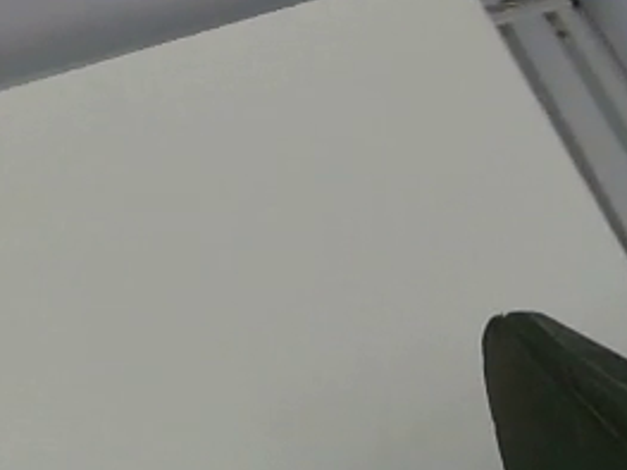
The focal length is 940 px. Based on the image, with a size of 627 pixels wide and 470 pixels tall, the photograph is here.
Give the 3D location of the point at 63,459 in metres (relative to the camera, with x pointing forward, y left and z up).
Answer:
(0.424, 0.115, -0.104)

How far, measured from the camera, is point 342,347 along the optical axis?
1.456 feet

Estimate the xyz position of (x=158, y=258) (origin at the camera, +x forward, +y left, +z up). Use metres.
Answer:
(0.481, 0.080, -0.013)

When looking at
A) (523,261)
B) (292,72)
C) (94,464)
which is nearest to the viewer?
(94,464)

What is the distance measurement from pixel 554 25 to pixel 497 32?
0.123 feet

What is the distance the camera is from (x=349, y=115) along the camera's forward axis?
523 mm

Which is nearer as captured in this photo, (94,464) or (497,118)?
(94,464)

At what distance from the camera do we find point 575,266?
17.93 inches

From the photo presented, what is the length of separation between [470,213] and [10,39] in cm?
30.1

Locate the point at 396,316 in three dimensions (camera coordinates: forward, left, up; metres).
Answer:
(0.450, -0.039, -0.039)

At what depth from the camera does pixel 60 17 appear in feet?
1.842

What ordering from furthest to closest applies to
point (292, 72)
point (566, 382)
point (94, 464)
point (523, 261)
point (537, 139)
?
point (292, 72), point (537, 139), point (523, 261), point (94, 464), point (566, 382)

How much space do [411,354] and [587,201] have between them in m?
0.122

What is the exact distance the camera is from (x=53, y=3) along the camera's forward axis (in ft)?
1.806

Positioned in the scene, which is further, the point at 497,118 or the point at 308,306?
the point at 497,118

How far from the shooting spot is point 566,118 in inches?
20.35

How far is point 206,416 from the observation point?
16.92 inches

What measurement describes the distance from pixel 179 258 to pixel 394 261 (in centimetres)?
10.9

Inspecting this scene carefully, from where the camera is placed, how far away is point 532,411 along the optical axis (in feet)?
0.426

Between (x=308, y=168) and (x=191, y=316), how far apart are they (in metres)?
0.105

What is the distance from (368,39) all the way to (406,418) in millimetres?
237

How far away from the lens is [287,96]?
536 millimetres

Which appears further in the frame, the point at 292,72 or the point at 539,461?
the point at 292,72
